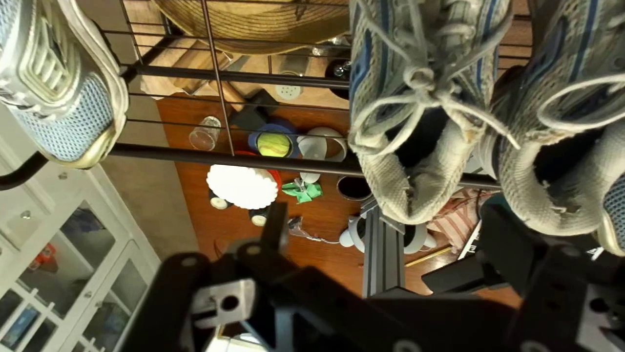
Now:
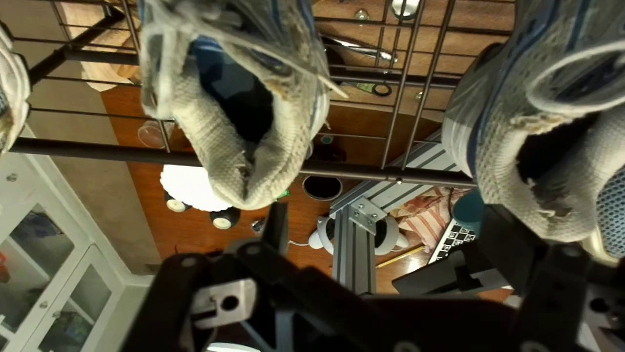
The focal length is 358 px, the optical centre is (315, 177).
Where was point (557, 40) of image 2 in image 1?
[562, 72]
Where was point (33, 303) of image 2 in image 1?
[79, 293]
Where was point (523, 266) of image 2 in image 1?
on the gripper
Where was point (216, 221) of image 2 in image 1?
[254, 218]
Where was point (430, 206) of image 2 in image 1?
[458, 208]
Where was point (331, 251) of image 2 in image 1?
[362, 249]
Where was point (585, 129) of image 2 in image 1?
[593, 140]
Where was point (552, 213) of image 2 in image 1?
[564, 209]
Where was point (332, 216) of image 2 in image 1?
[363, 215]
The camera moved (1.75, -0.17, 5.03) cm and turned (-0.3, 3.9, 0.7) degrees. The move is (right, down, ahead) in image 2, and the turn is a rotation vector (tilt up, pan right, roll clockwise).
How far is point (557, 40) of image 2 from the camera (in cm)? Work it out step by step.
Match in image 1: (562, 72)
Lens distortion: small
With the camera's turn undone = (562, 72) rotated by (0.3, -3.9, -0.7) degrees = (527, 72)
Disparity in y = 72 − 40 = 32 px
Pixels from centre = 72 − 177 = -105 px
Depth = (focal length × move down − pixels from centre × move ahead) ÷ disparity = (358 × (-0.17) − (-105) × 5.03) ÷ 32 = (-60.86 − (-528.15)) ÷ 32 = 467.29 ÷ 32 = 14.6 cm
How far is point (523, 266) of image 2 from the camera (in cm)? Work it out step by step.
Match in image 1: it moves with the camera, so can't triangulate
Depth ≈ 12.8 cm
